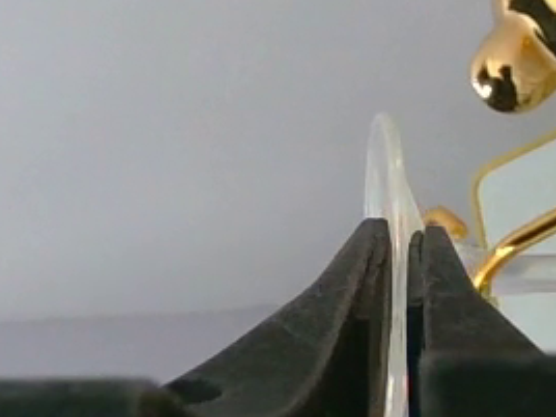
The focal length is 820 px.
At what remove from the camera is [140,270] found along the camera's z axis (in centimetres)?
92.2

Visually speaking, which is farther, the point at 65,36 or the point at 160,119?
the point at 160,119

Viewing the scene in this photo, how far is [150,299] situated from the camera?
1.016 metres

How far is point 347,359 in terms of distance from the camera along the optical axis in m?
0.086

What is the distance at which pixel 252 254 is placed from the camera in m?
0.906

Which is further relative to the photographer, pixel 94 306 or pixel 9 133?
pixel 94 306

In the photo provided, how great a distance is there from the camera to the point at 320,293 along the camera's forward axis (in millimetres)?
107

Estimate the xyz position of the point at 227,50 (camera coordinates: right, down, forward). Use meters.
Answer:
(-0.032, -0.103, 0.541)

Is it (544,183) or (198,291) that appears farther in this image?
(198,291)

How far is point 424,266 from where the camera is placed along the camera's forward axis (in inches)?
4.52

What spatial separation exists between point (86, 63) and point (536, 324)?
1.097ft

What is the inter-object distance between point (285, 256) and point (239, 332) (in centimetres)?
17.7

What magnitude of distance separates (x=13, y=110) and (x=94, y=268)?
328 mm

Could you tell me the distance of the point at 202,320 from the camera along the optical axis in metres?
1.058

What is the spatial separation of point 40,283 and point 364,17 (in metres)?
0.550

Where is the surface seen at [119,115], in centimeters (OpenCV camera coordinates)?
(-11.1, -6.8, 61.3)

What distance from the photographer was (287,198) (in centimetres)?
77.4
